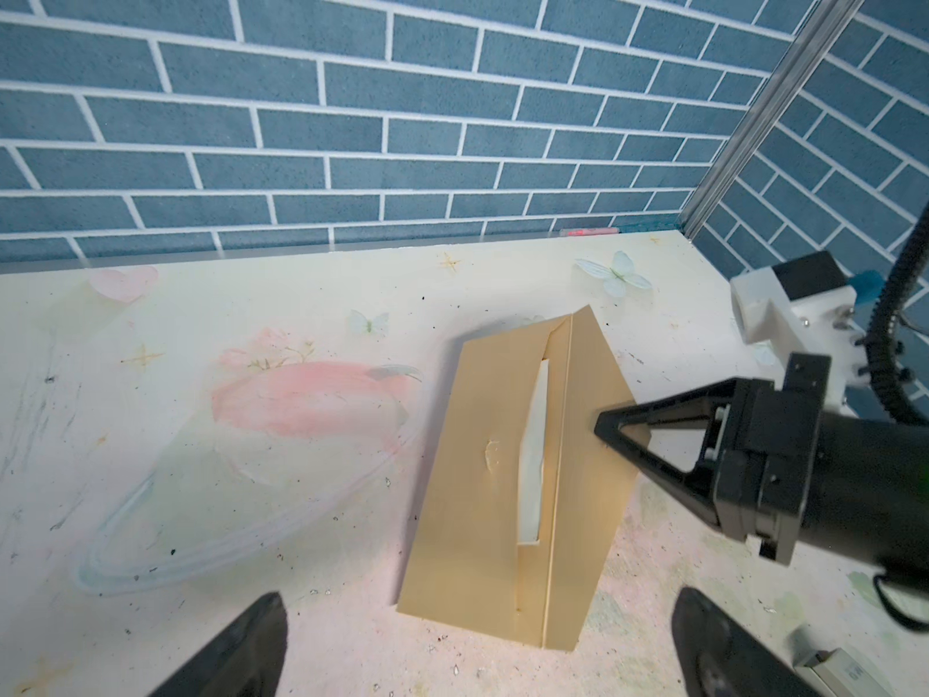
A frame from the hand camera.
Does the tan letter at column 536, row 446 have to be pushed rightward to align with the gripper, assuming the gripper remains in place? Write 1 for yes and 0 for no. Answer: 0
Is the long mustard-yellow paper envelope at column 477, row 482 within 20 inches of the gripper's fingertips by straight-line distance? Write 1 for yes and 0 for no. Answer: 1
